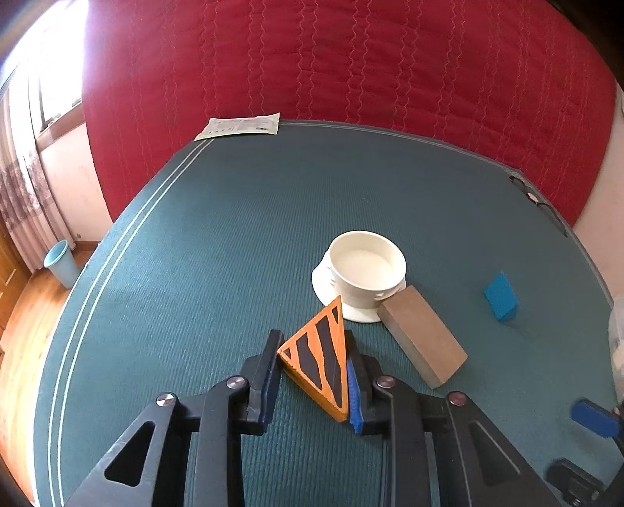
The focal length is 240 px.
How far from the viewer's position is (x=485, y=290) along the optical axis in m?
0.161

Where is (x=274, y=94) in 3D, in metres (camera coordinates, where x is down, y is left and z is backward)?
(-0.361, 0.079, -0.381)

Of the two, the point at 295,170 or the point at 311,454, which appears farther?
the point at 295,170

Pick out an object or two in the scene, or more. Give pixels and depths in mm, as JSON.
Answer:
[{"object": "orange wedge", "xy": [320, 363], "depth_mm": 96}]

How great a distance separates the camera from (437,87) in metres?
0.343

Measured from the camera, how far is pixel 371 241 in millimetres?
156

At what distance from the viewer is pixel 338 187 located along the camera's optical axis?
243 millimetres

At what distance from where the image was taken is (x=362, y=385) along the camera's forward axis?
3.09 inches

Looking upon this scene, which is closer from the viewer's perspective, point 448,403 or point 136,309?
point 448,403

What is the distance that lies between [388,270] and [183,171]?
0.275 meters

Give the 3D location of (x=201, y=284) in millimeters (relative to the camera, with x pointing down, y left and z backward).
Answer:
(6, 77, -154)

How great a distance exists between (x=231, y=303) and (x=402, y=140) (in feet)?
1.352

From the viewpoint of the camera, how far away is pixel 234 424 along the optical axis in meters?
0.064

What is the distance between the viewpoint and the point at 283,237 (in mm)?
188

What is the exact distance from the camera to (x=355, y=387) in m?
0.080

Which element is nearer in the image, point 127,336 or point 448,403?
point 448,403

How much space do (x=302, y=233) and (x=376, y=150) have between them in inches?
9.02
